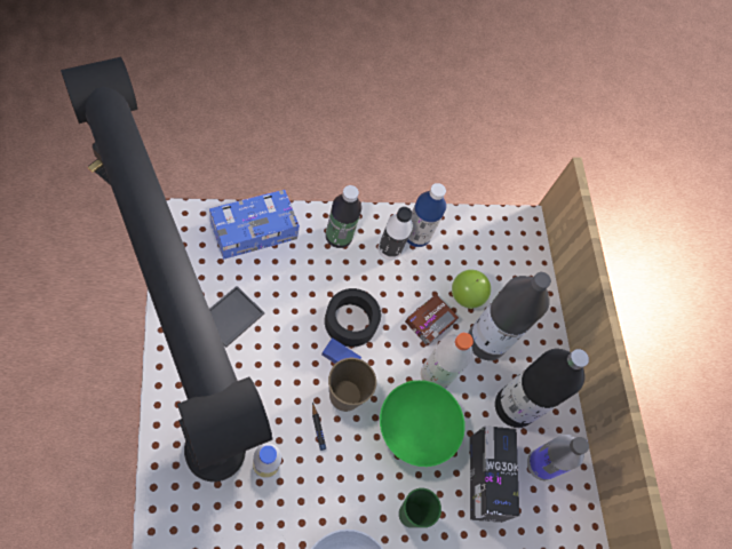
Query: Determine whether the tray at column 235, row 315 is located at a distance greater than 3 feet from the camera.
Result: yes
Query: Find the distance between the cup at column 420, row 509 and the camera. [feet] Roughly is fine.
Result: 4
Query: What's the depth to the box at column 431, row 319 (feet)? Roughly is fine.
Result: 5
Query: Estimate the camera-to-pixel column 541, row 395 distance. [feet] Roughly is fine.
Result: 4
